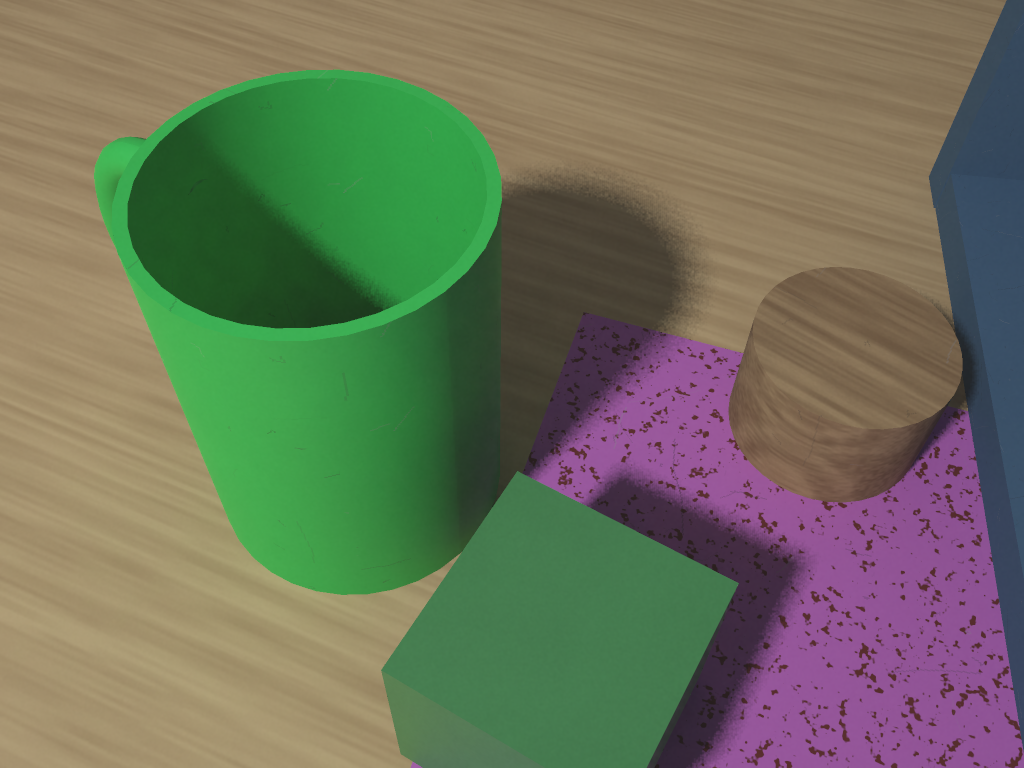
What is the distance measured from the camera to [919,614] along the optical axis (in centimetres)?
27.4

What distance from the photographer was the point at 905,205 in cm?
36.4

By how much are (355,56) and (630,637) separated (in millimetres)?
277

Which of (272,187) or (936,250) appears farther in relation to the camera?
(936,250)

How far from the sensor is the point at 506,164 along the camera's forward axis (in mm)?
373

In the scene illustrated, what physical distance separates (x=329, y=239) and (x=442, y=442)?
0.07 meters

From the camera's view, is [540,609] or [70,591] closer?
[540,609]

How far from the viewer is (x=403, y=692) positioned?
0.21 m

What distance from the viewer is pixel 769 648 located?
10.54 inches

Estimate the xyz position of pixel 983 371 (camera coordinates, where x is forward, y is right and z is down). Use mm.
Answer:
(304, 136, -4)

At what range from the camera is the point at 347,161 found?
9.98 inches

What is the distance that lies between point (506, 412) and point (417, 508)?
0.222ft

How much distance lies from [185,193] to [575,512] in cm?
11.2

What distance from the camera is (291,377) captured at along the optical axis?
19.9 centimetres

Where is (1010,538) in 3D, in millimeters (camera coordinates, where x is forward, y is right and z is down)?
(273, 129, 40)

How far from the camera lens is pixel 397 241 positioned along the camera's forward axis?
0.27 meters

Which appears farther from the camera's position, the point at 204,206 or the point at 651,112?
the point at 651,112
